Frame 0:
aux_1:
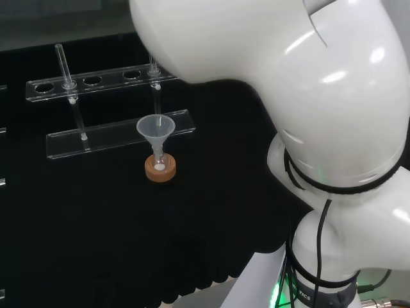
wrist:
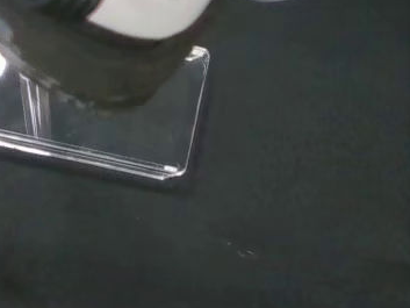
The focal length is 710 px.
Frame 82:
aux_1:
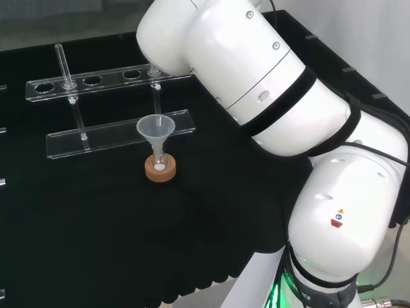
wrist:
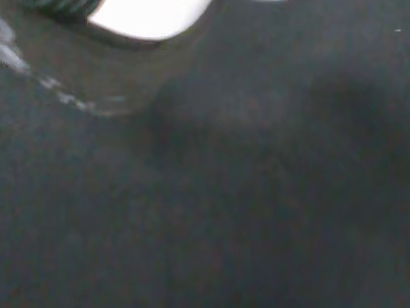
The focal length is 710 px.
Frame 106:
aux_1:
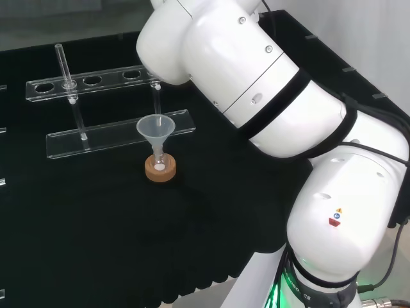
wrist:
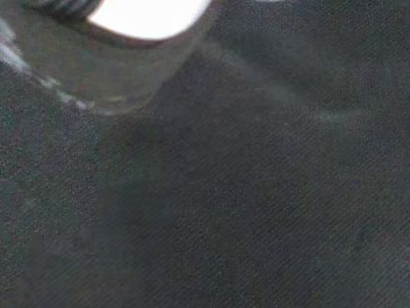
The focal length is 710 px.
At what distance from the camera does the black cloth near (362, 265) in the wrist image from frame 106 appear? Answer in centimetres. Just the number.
14.5
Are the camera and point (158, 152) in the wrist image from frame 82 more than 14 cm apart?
Yes.
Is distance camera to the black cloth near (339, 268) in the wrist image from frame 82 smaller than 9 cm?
No.
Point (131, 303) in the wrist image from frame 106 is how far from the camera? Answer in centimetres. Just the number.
13.8
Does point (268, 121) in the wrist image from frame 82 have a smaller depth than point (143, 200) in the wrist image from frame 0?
Yes.
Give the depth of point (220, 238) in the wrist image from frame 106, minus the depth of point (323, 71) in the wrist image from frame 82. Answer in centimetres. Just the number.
-5.0
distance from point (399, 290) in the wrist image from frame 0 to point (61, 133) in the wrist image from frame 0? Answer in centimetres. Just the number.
21.6
